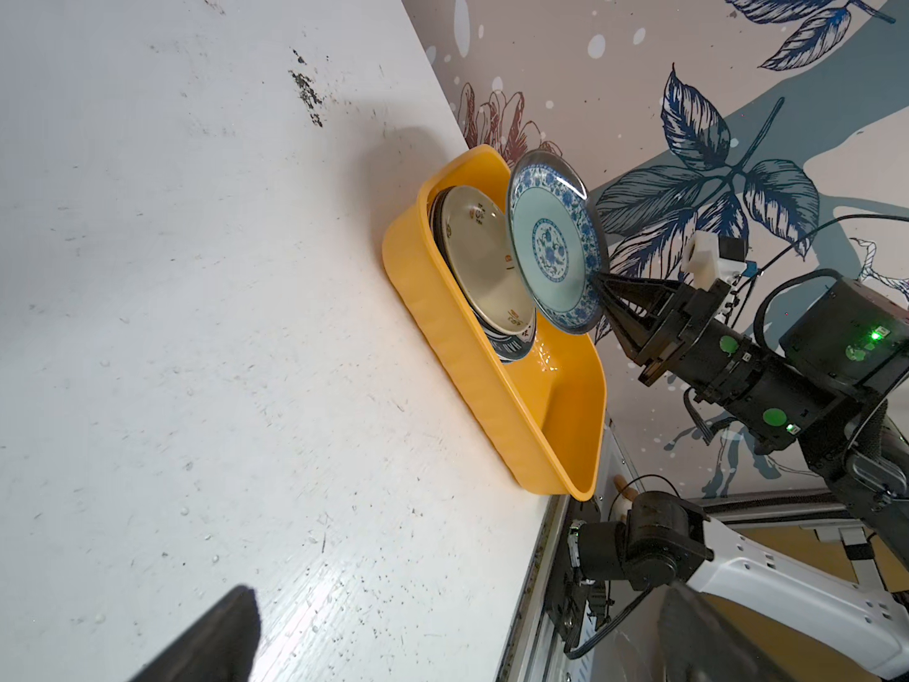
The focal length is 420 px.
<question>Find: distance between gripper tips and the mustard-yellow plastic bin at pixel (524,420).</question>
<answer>0.303 m</answer>
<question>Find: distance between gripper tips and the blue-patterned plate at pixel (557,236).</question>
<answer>0.343 m</answer>
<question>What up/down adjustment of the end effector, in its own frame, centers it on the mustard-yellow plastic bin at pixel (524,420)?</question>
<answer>0.132 m down</answer>
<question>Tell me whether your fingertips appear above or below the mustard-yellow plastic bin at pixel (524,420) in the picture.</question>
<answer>below</answer>
